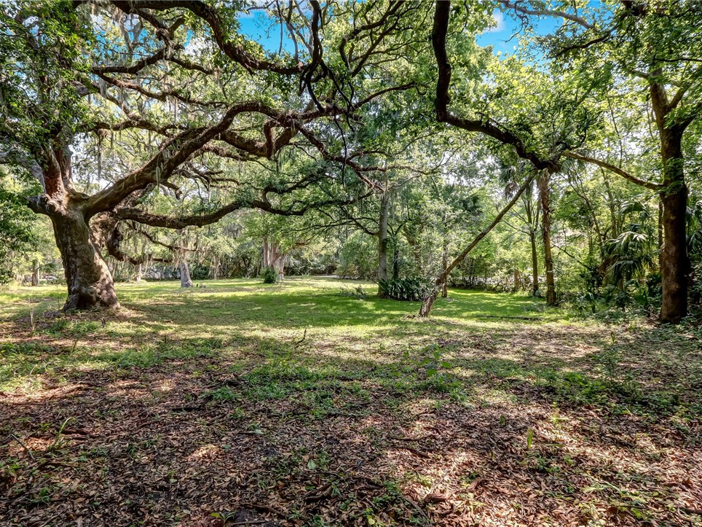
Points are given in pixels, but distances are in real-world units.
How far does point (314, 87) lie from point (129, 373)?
5.53 meters

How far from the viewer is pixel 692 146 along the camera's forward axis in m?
7.84

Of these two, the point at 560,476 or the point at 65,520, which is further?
the point at 560,476

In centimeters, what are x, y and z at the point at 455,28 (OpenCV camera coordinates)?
(165, -370, 518)

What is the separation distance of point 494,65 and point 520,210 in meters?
14.7

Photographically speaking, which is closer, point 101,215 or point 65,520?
point 65,520

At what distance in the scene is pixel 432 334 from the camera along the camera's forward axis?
6967 millimetres

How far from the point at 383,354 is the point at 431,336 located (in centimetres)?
186

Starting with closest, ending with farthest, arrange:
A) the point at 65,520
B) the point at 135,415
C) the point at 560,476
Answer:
1. the point at 65,520
2. the point at 560,476
3. the point at 135,415

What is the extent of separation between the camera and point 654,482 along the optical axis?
2.04 m

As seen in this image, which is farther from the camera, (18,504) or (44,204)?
(44,204)

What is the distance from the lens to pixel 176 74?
7409 millimetres

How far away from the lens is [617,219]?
12.7 metres

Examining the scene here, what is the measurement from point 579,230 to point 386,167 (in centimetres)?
990

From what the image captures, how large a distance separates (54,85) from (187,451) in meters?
5.19

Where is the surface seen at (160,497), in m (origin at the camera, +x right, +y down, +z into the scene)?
(-1.09, 1.34, 1.87)

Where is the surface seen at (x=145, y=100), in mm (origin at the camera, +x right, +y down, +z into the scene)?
(-5351, -4240, 8505)

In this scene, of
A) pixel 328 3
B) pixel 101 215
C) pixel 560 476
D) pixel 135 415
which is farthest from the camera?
pixel 101 215

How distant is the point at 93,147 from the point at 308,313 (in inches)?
301

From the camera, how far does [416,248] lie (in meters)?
16.8

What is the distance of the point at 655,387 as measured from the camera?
11.9ft

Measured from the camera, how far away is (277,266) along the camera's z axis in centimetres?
2902

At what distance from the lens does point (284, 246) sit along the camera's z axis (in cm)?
2053
